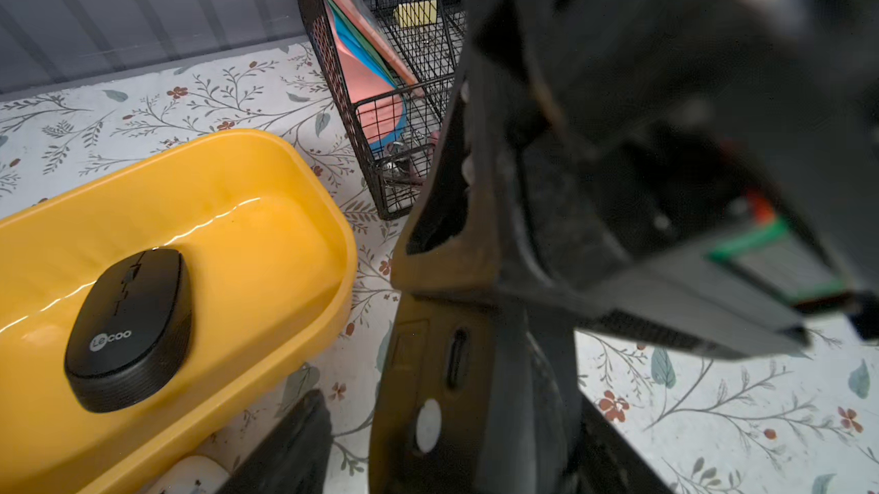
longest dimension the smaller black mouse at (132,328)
9.2 centimetres end to end.
